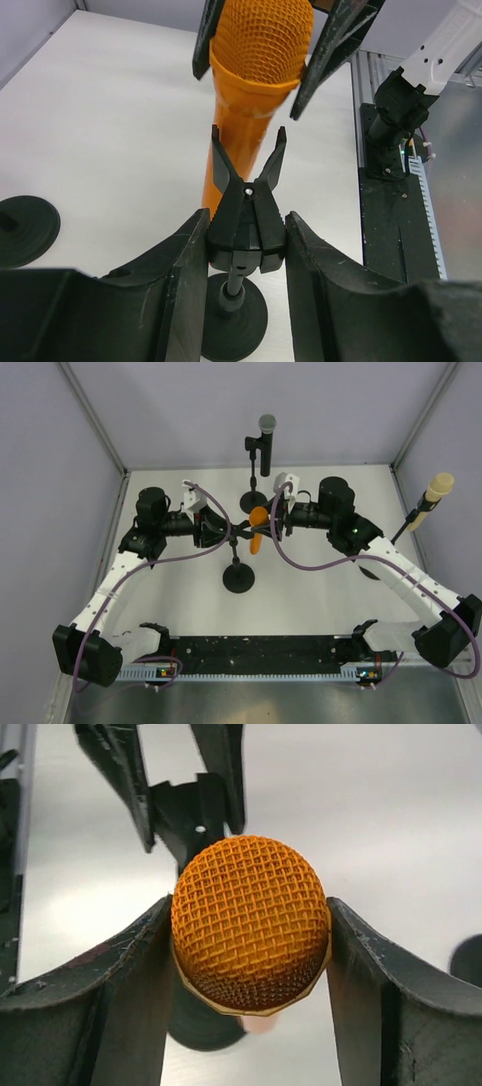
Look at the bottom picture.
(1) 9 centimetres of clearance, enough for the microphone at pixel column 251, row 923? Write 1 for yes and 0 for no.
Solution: 1
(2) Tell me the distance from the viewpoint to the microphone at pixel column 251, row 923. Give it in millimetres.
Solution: 102
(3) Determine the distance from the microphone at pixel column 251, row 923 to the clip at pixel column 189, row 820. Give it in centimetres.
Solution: 9.4
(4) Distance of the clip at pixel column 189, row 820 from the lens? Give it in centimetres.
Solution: 18.6
